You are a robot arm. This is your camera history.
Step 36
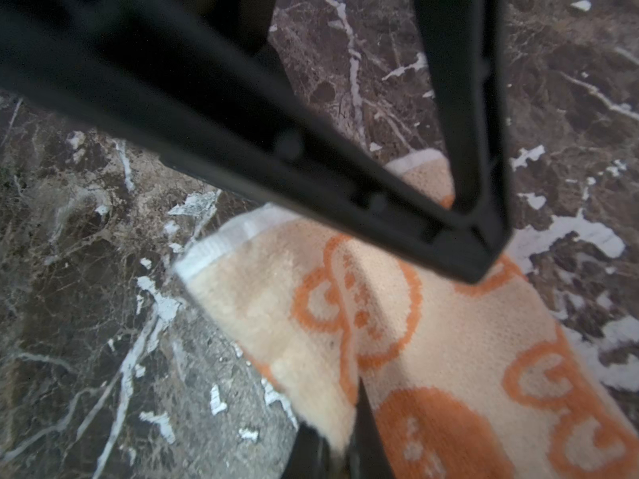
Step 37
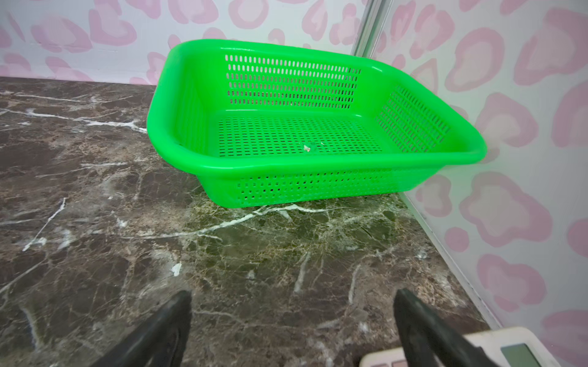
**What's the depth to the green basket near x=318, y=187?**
approximately 9.0 in

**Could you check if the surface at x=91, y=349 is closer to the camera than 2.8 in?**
no

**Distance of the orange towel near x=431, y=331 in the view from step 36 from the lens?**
approximately 3.9 in

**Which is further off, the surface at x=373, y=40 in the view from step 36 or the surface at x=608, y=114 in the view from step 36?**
the surface at x=373, y=40 in the view from step 36

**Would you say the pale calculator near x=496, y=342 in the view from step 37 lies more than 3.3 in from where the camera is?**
yes

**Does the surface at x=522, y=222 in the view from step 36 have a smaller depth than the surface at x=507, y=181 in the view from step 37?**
yes

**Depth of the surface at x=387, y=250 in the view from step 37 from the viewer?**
approximately 9.5 in

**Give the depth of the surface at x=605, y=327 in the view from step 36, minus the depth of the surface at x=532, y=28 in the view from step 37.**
-4.7 in

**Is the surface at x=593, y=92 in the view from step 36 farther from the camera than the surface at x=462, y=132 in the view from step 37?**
no

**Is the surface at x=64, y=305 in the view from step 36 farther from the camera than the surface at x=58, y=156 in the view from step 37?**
no

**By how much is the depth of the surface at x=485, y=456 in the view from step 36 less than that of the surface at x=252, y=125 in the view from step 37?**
10.0 in

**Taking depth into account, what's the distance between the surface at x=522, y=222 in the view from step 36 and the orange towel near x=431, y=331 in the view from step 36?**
approximately 2.8 in

